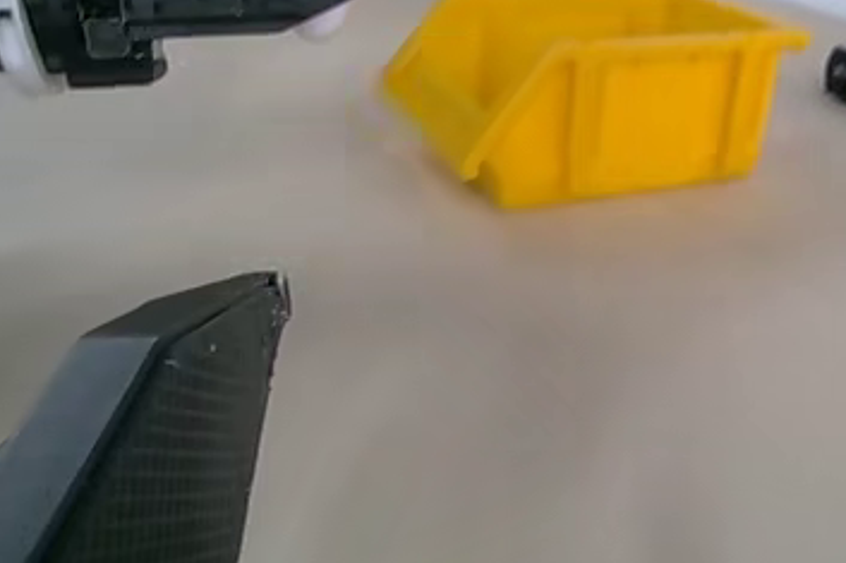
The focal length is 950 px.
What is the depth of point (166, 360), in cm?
7.3
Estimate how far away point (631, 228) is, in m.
0.432
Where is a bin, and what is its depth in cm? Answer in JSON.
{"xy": [557, 89], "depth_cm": 40.3}
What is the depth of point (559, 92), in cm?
40.3
